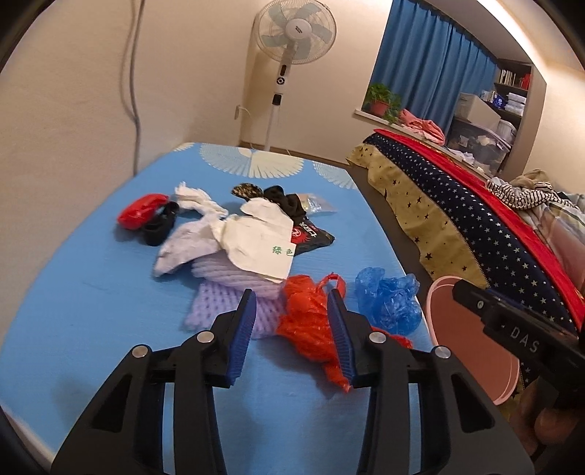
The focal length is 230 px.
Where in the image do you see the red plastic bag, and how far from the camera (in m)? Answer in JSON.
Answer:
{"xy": [311, 322], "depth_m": 0.162}

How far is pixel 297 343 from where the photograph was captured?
16.0cm

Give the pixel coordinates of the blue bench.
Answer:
[91, 292]

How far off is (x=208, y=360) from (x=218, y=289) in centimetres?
14.6

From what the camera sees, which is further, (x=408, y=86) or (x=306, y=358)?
(x=408, y=86)

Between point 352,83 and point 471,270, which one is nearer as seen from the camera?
point 471,270

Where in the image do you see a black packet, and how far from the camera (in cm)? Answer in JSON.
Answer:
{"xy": [311, 236], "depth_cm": 32.1}

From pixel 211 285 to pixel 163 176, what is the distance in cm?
27.5

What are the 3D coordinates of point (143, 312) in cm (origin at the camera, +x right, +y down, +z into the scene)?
(-14.0, 6.9, 16.9)

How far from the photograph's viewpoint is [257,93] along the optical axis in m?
1.271

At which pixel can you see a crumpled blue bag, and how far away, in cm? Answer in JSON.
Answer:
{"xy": [388, 303], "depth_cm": 21.4}

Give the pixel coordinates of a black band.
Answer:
(159,228)

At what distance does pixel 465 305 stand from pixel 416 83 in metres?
2.547

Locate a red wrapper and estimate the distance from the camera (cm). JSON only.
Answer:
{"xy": [141, 211], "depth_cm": 22.2}

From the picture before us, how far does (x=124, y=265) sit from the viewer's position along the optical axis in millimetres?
201

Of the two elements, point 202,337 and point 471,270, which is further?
point 471,270

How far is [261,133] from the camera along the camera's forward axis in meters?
1.448

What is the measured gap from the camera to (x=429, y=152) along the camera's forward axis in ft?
2.331

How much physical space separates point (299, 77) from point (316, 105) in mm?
237

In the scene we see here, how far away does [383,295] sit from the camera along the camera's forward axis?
0.223 metres

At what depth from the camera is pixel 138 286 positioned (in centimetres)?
18.9

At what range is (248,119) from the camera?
1.381 meters

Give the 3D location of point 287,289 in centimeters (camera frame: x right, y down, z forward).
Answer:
(-0.5, 4.5, 19.7)
